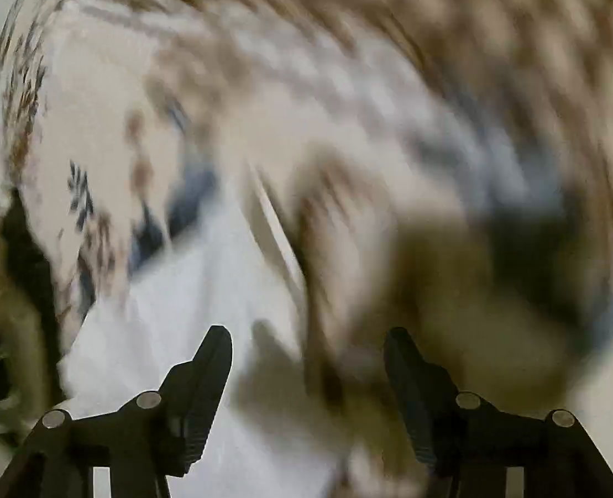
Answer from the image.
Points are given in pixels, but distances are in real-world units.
Measured point to point, the spot at pixel x=26, y=311 and the spot at pixel x=23, y=306 are 0.5 centimeters apart.
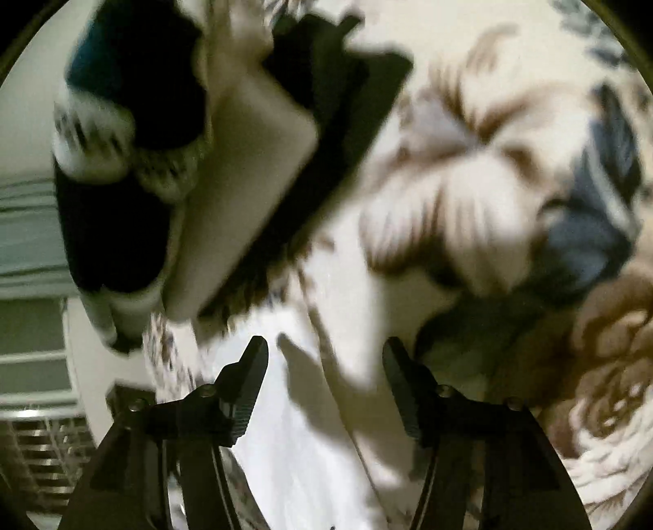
Measured point to point, the spot at pixel x=183, y=418 and the spot at pixel x=381, y=353 are 9.3 centimeters apart.
